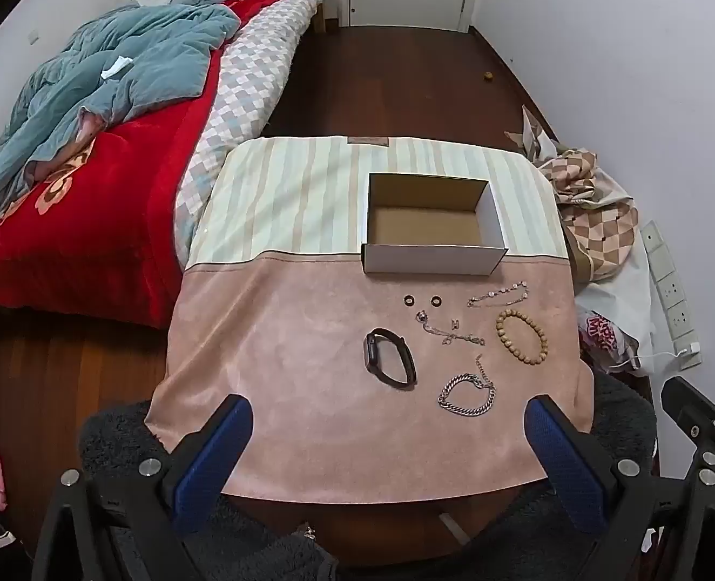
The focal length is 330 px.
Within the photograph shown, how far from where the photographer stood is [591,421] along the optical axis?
0.35 m

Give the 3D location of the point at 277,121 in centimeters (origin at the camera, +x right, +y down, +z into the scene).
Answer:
(-36.2, -73.6, 128.2)

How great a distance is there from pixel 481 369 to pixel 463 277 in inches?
5.13

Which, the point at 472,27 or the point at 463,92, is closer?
the point at 463,92

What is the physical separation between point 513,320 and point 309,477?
0.33 meters

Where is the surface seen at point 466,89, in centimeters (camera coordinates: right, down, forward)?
(53.8, -104.2, 141.1)

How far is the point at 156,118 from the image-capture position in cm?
56.0

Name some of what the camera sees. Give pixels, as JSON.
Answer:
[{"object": "silver chain bracelet", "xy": [466, 393]}]

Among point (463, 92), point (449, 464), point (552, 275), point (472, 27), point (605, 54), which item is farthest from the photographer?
point (472, 27)

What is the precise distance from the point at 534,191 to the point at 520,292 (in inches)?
8.26

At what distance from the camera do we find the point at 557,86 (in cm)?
104.4

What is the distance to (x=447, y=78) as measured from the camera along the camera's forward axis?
146.0 centimetres

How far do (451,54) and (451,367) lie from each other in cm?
203.3

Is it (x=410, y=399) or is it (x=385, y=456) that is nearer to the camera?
(x=385, y=456)

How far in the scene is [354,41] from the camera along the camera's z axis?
1.68 meters

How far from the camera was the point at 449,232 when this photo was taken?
471 millimetres

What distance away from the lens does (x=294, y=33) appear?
0.90 m

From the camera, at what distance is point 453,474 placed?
1.089 ft
